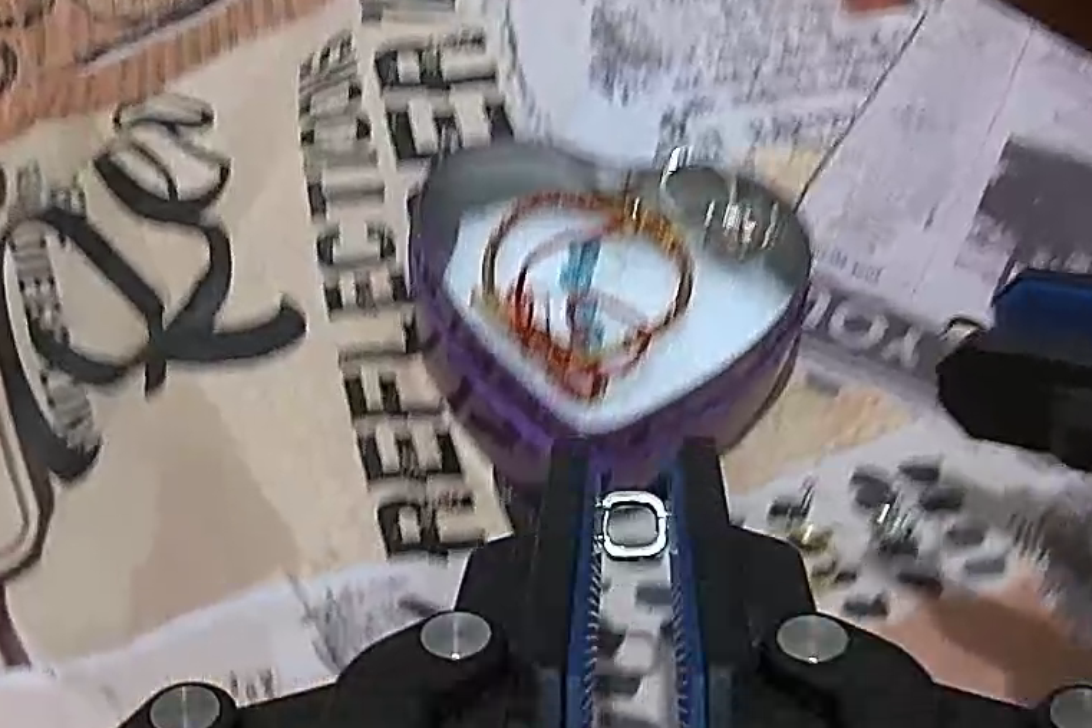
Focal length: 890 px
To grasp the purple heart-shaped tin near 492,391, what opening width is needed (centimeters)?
9.5 centimeters
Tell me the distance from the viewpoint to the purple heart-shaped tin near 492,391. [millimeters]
184 millimeters
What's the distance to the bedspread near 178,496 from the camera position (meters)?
0.177 meters
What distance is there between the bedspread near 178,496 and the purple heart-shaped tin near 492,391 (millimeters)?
79 millimeters
